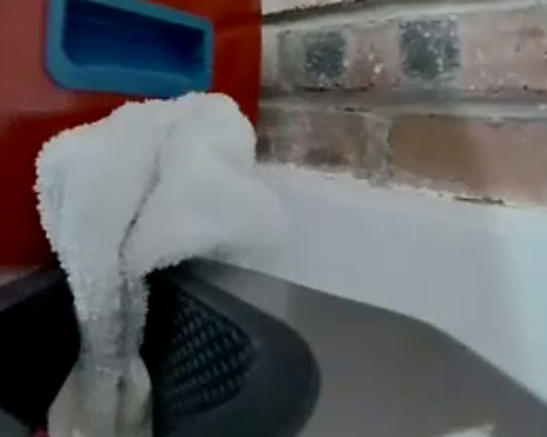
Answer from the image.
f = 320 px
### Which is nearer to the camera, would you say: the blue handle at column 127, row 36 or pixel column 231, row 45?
the blue handle at column 127, row 36

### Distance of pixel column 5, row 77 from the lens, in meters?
0.06 m

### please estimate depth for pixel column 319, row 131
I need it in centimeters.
26 cm

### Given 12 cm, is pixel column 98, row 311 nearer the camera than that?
yes

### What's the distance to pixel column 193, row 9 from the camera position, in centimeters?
12 cm

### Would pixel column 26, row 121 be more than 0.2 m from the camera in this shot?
no

